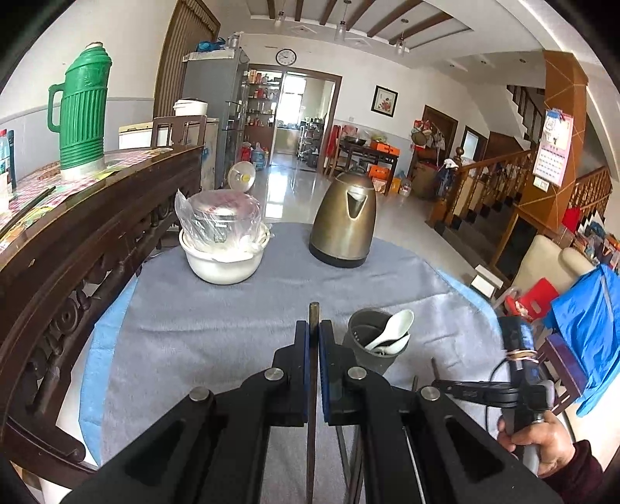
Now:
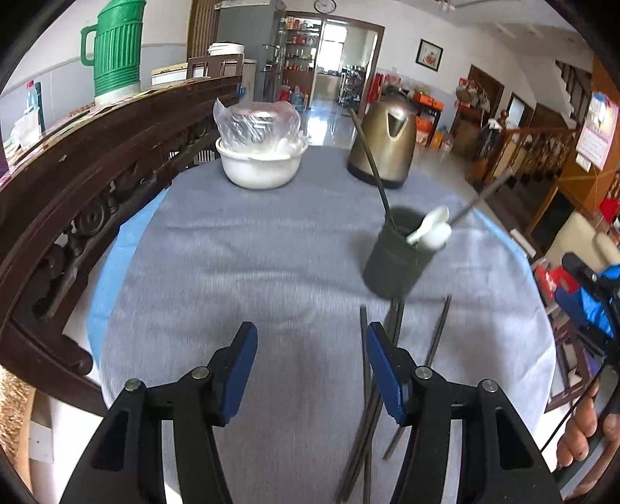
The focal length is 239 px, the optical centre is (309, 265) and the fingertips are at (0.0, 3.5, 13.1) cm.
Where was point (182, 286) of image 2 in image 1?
[164, 394]
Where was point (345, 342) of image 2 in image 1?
[324, 435]
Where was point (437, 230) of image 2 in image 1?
[401, 338]
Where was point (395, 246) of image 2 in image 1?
[358, 353]
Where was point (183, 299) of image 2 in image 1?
[167, 407]
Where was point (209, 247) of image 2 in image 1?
[183, 354]
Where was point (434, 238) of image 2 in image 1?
[398, 345]
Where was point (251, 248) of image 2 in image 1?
[223, 352]
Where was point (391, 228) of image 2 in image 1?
[354, 340]
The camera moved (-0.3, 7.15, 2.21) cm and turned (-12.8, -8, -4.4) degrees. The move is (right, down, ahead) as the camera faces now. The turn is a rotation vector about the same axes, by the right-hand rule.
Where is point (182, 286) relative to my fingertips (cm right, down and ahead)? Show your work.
Match in image 1: (164, 394)
Lens distortion: too large to triangulate
Depth by eye ~ 27.0 cm
Right of the camera ~ -16.0 cm
Down from the camera ~ 2.6 cm
Offset = (right, down, depth) - fingertips = (-16.0, 2.6, 27.0) - (0.0, 3.5, 13.1) = (-16.0, -0.9, 13.9) cm
Between the fingers? no
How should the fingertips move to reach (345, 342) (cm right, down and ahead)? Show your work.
Match in image 1: (324, 435)
Lens distortion: too large to triangulate
Depth by eye ~ 25.7 cm
Right of the camera ~ 4.1 cm
Down from the camera ~ 8.6 cm
Offset = (right, down, depth) - fingertips = (4.1, 8.6, 25.7) - (0.0, 3.5, 13.1) = (4.1, 5.1, 12.6) cm
Between the fingers? no
